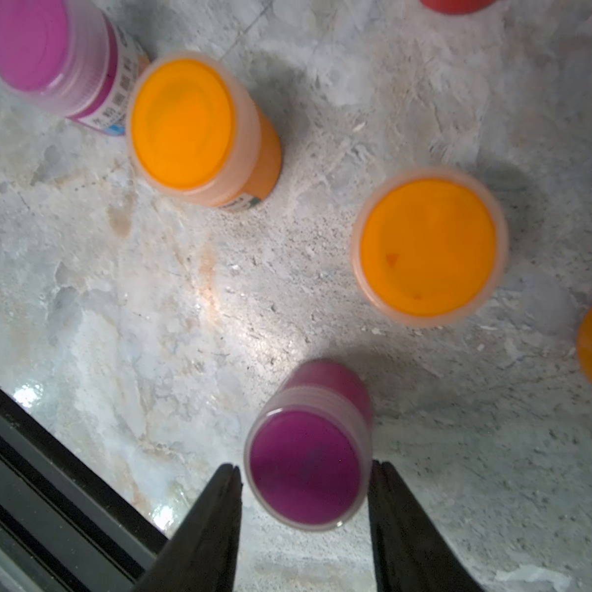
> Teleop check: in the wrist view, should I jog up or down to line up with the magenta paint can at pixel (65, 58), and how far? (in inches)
Up: 4.0 inches
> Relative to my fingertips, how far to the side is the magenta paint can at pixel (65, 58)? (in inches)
Left: 2.5 inches
